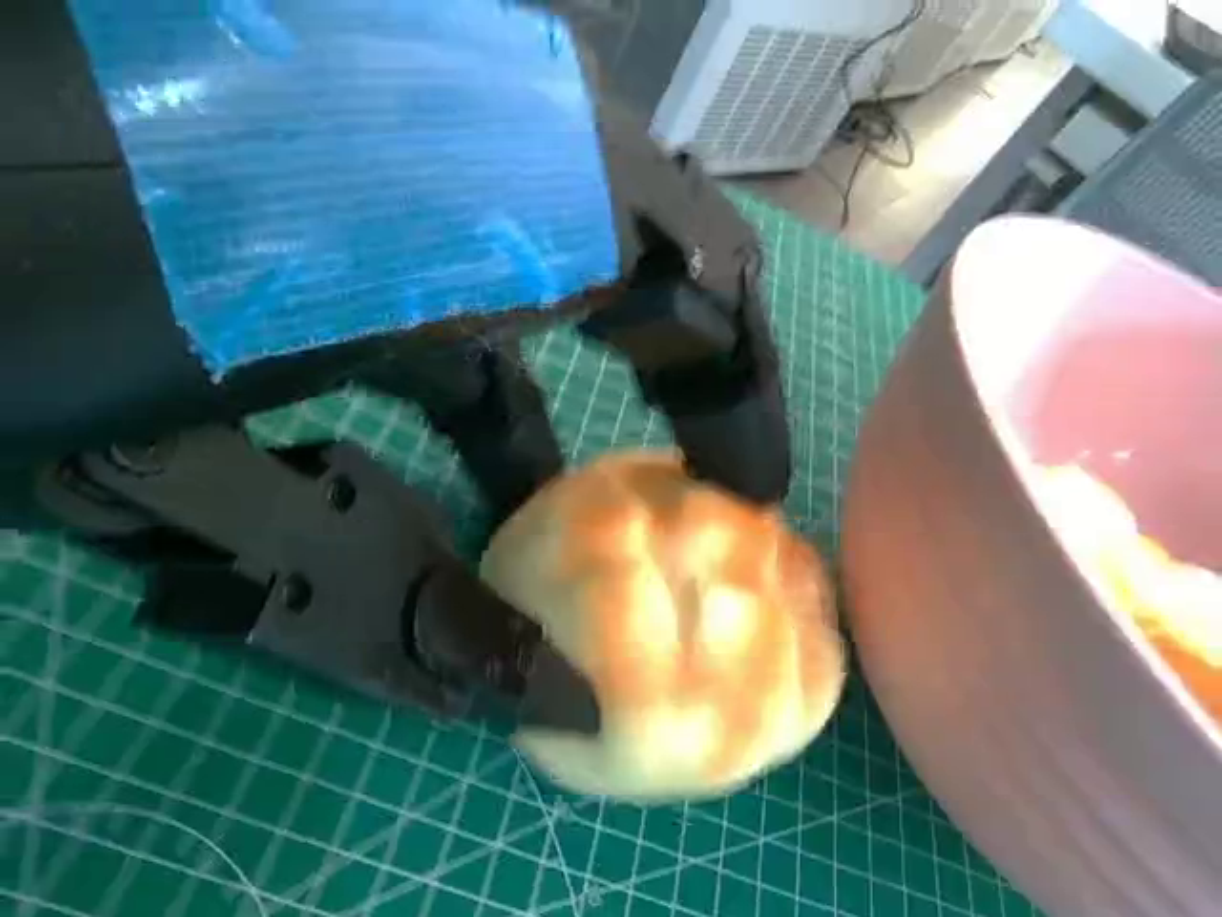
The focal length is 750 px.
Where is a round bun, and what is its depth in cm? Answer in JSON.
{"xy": [676, 591], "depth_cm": 13.7}
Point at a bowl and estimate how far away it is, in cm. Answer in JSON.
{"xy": [1058, 344], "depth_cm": 22.2}
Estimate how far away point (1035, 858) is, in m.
0.125
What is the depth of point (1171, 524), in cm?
23.8
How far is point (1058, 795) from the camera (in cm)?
11.6
